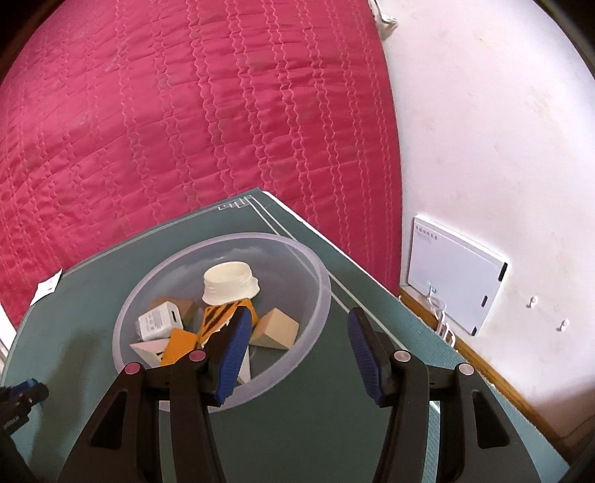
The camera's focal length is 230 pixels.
**Give me the depth of the point at (218, 122).**
~45.4 cm

**what is distance of the point at (357, 79) to the camera**
~51.2 cm

**Range to the point at (158, 182)?**
~46.0 cm

**Work out how far the point at (409, 132) is from the camera's viewpoint.**
~61.5 cm

